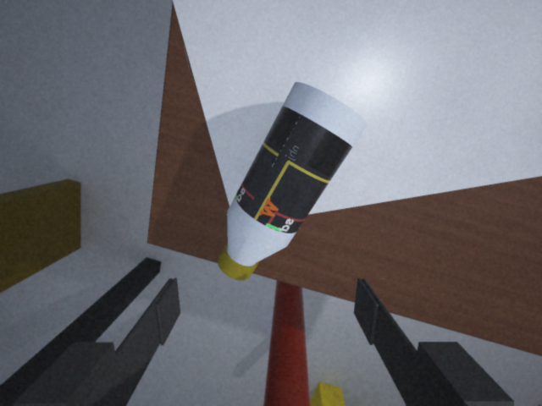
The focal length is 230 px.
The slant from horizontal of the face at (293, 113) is 41°.
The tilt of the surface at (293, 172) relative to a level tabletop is 2°.
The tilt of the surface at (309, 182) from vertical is 65°.
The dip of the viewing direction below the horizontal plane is 72°.
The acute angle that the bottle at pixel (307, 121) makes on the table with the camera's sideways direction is 61°.
